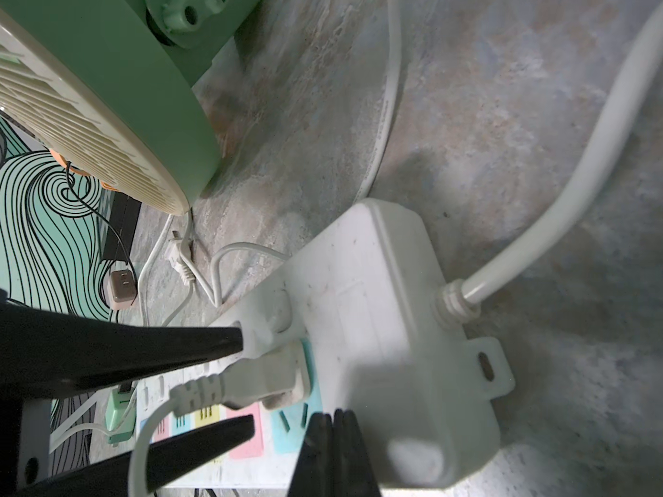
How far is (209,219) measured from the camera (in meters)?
0.278

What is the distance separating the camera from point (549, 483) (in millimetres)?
90

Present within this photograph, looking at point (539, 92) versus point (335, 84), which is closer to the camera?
point (539, 92)

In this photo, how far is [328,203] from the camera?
16.6 cm

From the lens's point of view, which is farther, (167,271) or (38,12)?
(167,271)

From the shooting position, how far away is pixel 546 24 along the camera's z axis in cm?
9.9

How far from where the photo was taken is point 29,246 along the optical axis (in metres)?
0.584

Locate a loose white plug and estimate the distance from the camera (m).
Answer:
[180,258], 0.302 m

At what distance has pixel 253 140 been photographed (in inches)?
9.18

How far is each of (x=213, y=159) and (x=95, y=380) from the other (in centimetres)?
17.3

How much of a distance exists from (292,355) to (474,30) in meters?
0.128

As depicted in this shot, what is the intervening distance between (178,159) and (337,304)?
0.153 meters

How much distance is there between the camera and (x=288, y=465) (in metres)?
0.123

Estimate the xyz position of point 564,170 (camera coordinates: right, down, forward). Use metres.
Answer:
(0.066, -0.021, 0.092)

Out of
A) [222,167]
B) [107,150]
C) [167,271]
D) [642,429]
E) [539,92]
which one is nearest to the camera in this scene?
[642,429]

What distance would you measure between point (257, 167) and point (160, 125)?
0.216 ft

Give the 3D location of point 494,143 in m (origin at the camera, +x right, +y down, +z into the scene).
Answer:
(0.054, -0.032, 0.107)

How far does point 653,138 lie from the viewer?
0.261 ft

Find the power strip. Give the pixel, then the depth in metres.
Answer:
[381,308], 0.093 metres
